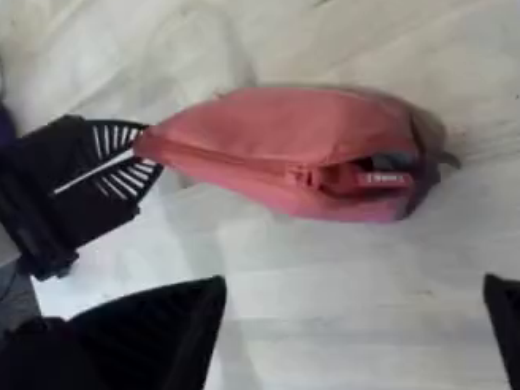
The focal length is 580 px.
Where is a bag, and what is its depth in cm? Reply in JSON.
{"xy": [316, 151], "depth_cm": 32.7}
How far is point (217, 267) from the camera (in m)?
0.569
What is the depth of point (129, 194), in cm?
43.3
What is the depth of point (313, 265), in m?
0.470
